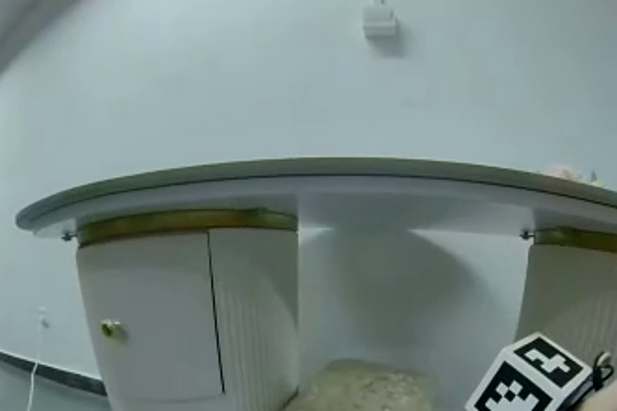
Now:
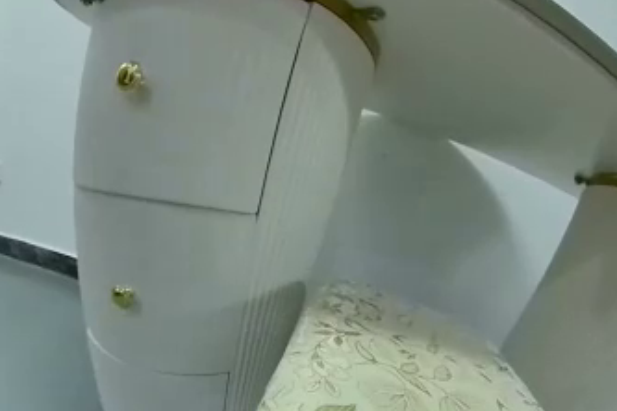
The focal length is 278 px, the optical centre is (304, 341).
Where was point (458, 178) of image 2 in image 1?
[418, 255]
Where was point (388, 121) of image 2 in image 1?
[337, 230]
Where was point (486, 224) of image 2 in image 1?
[458, 288]
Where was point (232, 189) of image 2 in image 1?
[201, 382]
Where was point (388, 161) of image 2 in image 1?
[351, 262]
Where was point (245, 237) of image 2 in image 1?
[222, 408]
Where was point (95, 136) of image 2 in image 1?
[101, 361]
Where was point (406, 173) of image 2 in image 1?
[370, 266]
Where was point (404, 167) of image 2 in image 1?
[367, 262]
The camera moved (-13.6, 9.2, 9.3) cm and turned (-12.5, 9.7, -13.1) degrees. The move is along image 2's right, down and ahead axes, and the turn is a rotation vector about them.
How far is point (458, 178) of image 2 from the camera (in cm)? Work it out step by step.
In image 1: (418, 255)
Lens distortion: too large to triangulate
Depth by eye ~ 58.5 cm
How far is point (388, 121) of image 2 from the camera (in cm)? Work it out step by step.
In image 1: (337, 230)
Lens distortion: too large to triangulate
Depth by eye ~ 56.1 cm
